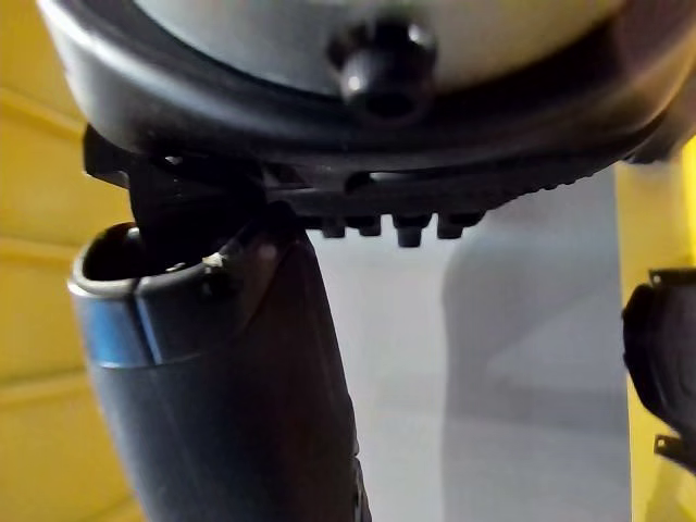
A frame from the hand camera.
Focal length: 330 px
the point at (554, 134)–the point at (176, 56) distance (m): 0.075
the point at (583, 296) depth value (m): 0.122
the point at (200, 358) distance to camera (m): 0.048
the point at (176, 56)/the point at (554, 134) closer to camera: point at (554, 134)
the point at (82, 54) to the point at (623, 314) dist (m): 0.112
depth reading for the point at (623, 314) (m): 0.077
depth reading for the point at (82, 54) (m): 0.043
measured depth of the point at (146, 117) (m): 0.049
